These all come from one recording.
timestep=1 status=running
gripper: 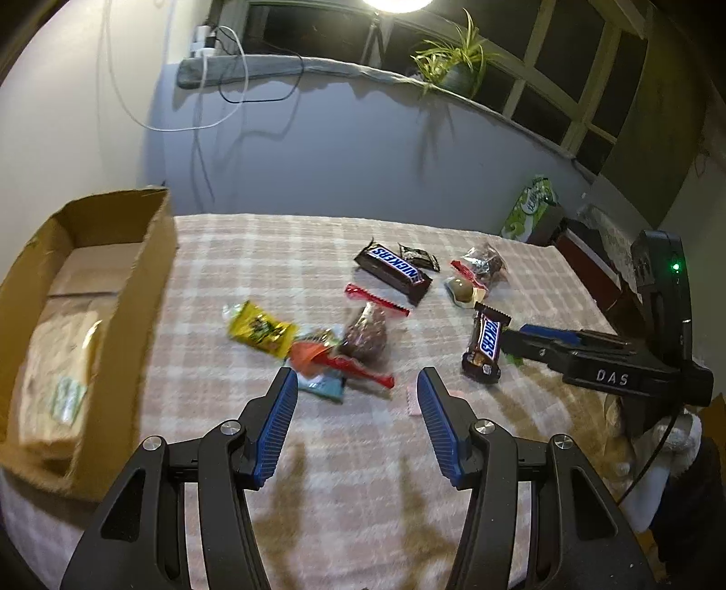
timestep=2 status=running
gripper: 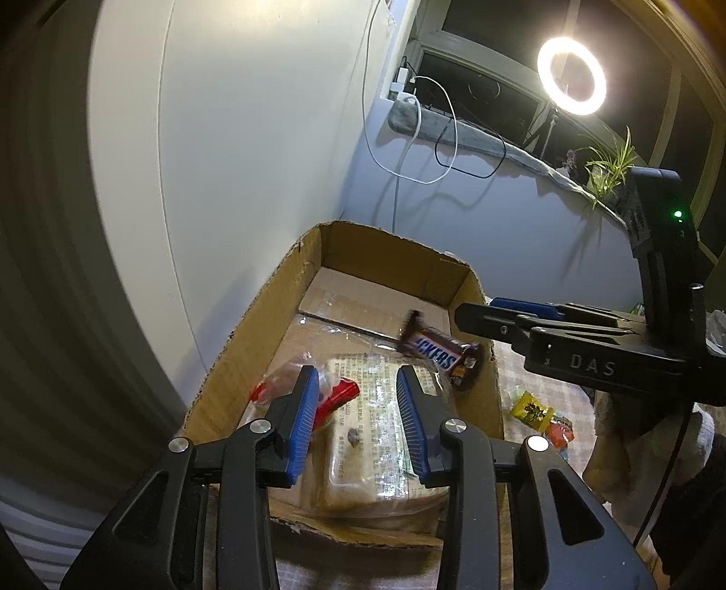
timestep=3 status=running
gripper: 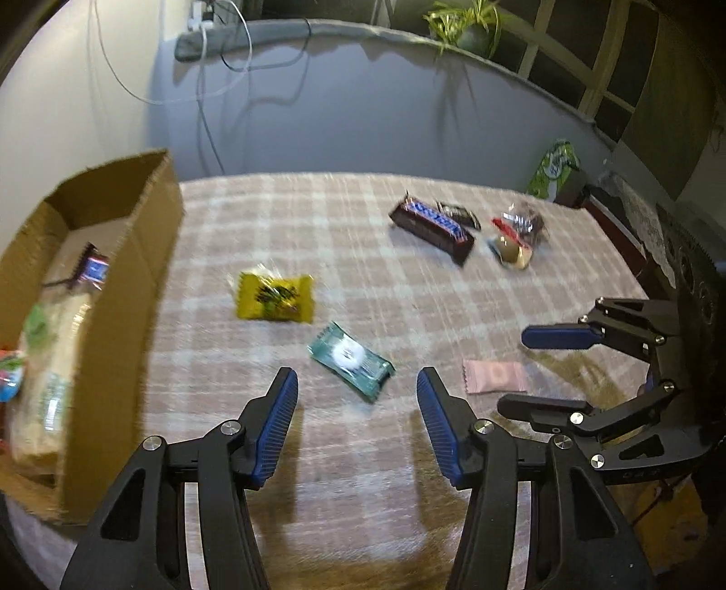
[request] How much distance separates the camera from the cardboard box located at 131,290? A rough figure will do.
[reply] 5 inches
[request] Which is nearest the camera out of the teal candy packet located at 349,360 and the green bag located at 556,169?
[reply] the teal candy packet
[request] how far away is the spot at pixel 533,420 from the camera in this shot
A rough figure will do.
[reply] 4 inches
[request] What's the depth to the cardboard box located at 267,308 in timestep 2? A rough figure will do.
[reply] 8 inches
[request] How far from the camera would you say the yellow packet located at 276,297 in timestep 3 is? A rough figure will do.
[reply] 6 inches
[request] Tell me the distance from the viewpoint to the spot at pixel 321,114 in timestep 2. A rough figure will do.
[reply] 11 inches
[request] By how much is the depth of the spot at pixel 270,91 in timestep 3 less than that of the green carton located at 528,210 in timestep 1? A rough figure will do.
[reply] 13 inches
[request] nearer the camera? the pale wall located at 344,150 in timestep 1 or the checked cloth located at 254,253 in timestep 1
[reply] the checked cloth
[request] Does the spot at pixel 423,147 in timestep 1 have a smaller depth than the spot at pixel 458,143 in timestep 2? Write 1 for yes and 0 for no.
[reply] 0
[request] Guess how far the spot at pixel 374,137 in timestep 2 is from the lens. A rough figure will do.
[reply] 24 inches
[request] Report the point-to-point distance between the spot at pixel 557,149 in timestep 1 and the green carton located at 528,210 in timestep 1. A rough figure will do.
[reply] 11 inches
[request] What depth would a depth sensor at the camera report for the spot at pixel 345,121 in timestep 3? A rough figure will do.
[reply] 23 inches
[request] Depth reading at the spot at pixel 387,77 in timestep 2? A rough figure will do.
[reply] 21 inches
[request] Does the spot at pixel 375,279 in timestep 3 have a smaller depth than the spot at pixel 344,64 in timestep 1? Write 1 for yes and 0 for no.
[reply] 1
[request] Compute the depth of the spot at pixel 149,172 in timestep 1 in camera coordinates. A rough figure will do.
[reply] 18 inches
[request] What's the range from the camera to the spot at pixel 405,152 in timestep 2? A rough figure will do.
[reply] 24 inches
